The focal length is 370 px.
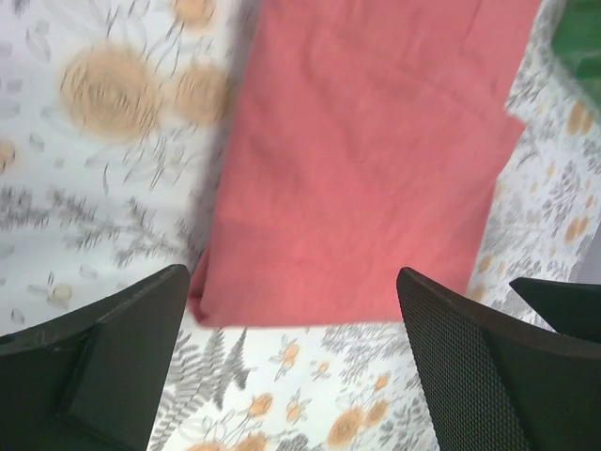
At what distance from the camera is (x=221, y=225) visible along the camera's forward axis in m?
0.192

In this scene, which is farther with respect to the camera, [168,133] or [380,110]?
[380,110]

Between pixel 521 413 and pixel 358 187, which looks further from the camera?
pixel 358 187

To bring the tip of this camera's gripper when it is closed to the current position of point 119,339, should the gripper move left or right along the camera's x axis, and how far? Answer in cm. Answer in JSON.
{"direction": "left", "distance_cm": 4.2}

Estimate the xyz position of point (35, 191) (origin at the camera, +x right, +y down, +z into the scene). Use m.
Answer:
(-0.108, -0.016, 0.152)

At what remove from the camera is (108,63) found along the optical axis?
0.505 feet

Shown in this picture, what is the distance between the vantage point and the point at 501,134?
319mm

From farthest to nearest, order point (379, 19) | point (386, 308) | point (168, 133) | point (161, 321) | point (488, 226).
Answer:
point (488, 226) > point (386, 308) > point (379, 19) > point (168, 133) > point (161, 321)

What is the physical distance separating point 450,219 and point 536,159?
17.8 cm

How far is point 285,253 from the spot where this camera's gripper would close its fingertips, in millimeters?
69

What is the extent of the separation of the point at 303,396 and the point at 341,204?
0.158 metres

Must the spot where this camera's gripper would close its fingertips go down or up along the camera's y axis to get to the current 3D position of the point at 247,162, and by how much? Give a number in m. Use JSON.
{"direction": "up", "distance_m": 0.052}

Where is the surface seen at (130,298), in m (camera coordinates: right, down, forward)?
(-0.046, 0.020, 0.103)

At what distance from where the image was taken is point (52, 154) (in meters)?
0.152

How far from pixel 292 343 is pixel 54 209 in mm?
174

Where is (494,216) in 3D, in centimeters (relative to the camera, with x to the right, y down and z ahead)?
(21.1, -1.3, 38.3)

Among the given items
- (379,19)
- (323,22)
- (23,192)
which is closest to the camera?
(23,192)

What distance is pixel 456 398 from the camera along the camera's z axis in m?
0.094

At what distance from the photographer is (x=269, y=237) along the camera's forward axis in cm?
20.8

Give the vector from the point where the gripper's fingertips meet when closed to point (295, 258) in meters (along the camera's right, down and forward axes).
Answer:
(0.003, 0.000, 0.073)

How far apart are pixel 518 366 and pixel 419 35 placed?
0.773 ft

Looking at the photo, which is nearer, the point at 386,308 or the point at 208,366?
the point at 208,366

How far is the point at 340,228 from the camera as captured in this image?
0.241 meters

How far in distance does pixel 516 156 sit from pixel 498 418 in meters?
0.371

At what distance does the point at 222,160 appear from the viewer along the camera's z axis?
195 mm

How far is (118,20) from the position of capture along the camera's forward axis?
0.151 m

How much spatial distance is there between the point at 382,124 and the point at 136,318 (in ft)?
0.642
